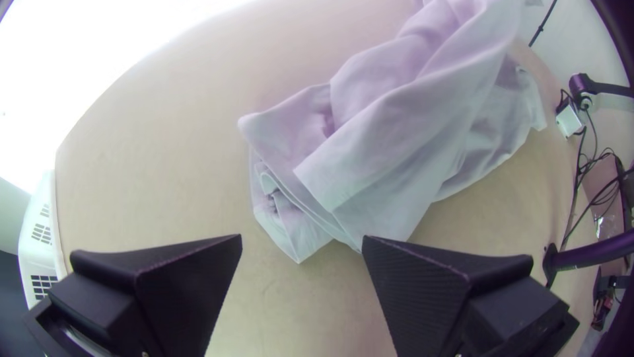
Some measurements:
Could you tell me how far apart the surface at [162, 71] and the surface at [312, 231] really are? ~0.359 metres
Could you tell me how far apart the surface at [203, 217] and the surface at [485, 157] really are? ~0.318 metres
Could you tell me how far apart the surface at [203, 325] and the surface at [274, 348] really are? ~0.137 metres
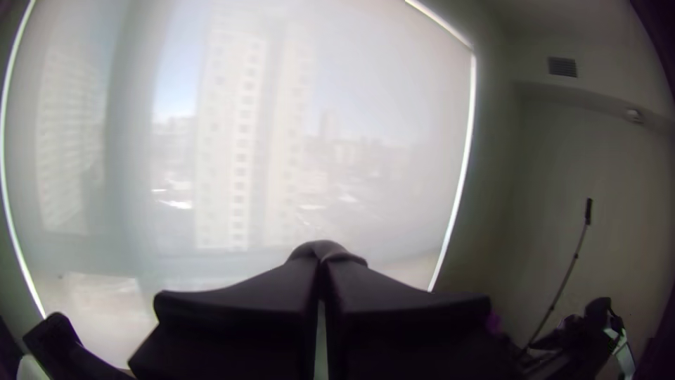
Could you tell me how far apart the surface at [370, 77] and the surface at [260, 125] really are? ~0.391 metres
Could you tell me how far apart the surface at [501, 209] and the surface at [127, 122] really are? ~2.054 metres
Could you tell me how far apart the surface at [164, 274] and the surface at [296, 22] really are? ~0.820 metres
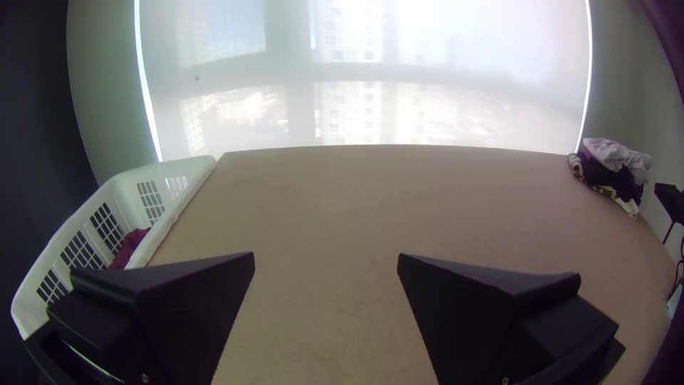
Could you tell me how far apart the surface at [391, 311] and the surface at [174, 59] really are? ~0.888 metres
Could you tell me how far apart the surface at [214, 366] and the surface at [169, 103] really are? ~0.885 metres
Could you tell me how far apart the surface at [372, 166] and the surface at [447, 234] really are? ~0.215 metres
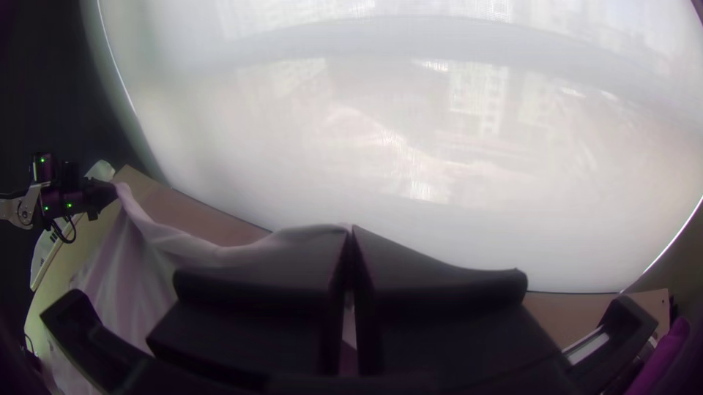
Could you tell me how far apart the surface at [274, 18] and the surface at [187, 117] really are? ~0.434 metres
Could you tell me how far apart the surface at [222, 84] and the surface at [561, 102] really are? ~0.640 metres
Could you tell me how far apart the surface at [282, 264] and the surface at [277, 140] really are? ~0.494 metres
